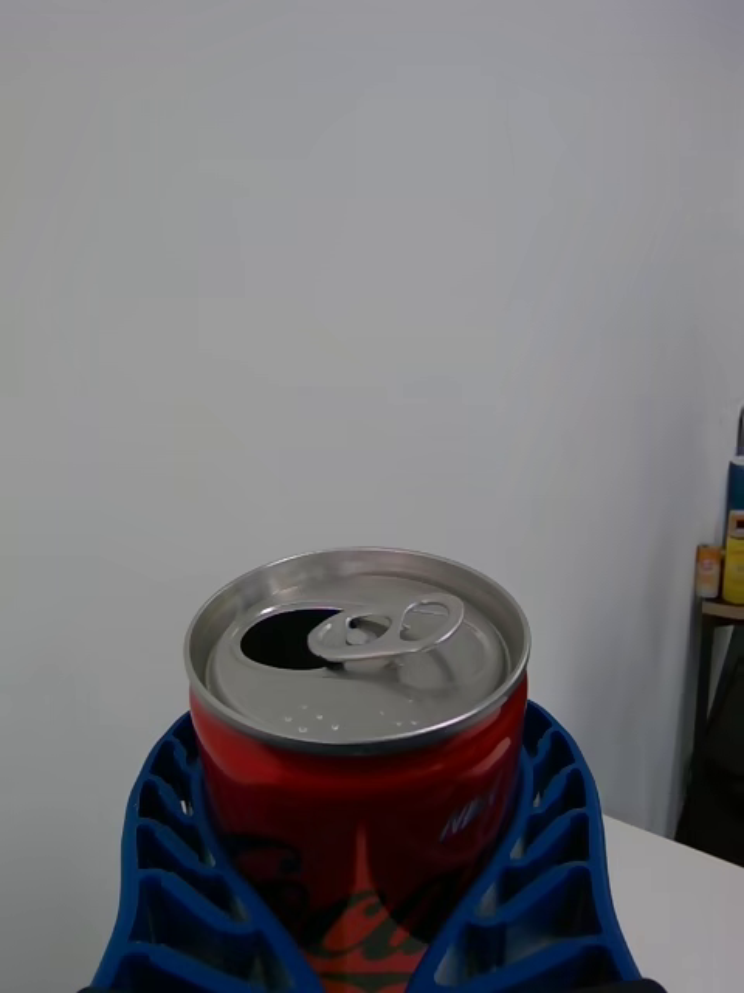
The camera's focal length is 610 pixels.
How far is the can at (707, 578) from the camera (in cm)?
154.2
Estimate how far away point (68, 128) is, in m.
0.200
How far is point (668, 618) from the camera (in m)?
1.215
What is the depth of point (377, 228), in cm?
34.2
